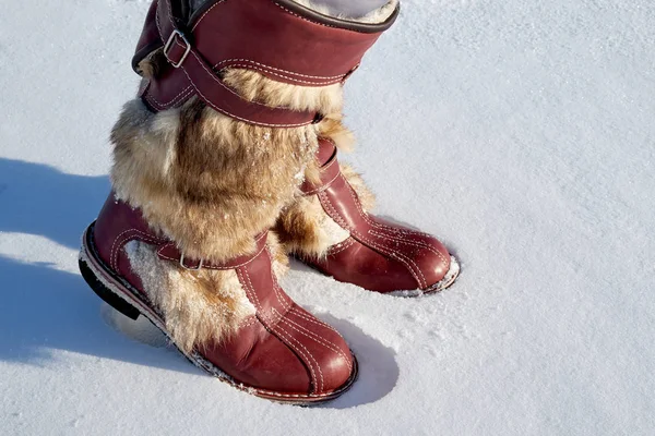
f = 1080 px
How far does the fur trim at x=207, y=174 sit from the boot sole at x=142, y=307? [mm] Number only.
175

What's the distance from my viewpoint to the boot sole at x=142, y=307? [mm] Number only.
981

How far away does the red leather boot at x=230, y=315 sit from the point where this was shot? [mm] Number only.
967

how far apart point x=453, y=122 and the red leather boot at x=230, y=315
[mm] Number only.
444

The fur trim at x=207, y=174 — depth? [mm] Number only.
871

